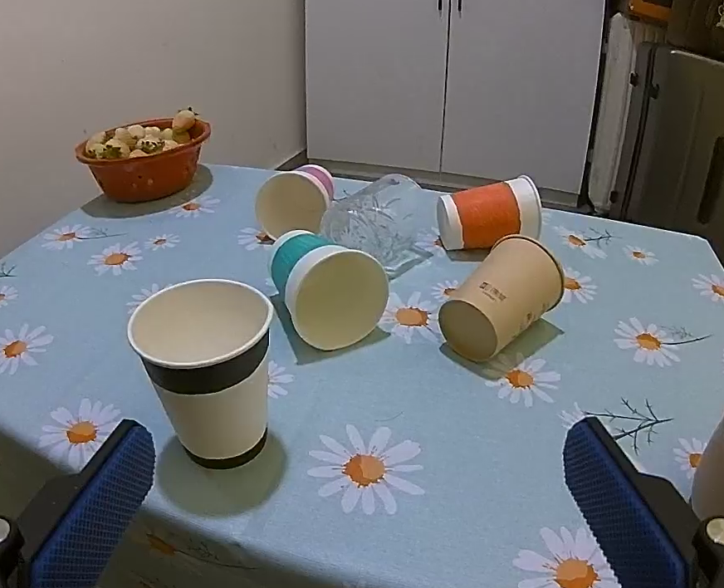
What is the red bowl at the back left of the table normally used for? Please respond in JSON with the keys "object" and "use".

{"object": "red bowl", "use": "holding food or other small items"}

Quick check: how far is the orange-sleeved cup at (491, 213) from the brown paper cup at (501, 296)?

The brown paper cup at (501, 296) lies at a distance from the orange-sleeved cup at (491, 213) of about 15.3 cm.

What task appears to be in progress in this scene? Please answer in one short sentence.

The gripper appears to be about to pick up or arrange the cups on the table.

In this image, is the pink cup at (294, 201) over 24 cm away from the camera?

Yes

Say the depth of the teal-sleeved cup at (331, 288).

The camera sees the teal-sleeved cup at (331, 288) at a depth of 35.2 cm.

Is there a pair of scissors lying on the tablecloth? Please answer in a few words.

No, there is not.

